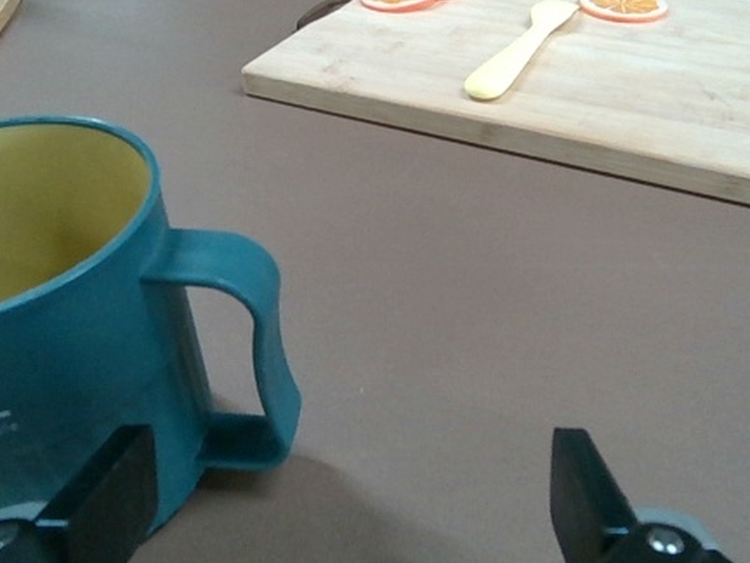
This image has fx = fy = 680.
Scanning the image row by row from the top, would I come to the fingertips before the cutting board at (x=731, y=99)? No.
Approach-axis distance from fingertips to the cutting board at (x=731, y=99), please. 7.9 inches in the pointing direction.
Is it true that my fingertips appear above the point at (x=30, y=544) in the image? Yes.
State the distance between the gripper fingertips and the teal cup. Around 4.7 inches to the teal cup.
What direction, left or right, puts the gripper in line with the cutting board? That's right.
